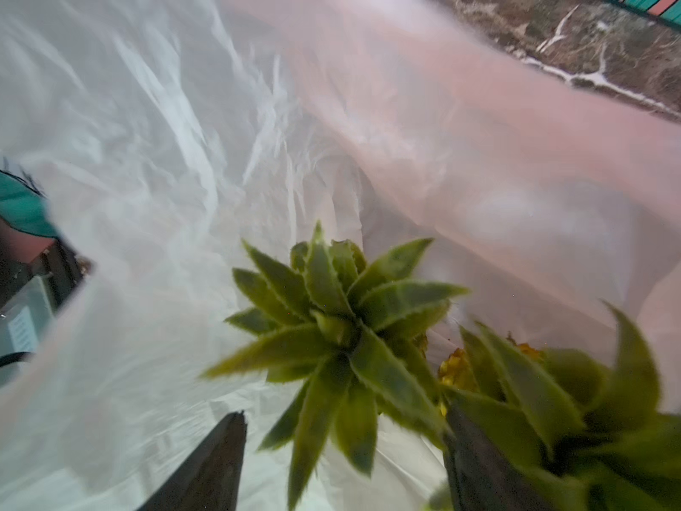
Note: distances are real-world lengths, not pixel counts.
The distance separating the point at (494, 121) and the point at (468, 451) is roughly 350 millimetres.
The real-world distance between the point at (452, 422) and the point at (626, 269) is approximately 284 millimetres.
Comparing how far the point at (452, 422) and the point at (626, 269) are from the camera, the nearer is the point at (452, 422).
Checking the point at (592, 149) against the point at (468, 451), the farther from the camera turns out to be the point at (592, 149).
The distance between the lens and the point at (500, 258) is 285 millimetres.
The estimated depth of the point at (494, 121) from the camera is 330 millimetres.
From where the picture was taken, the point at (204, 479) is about 69 millimetres away.
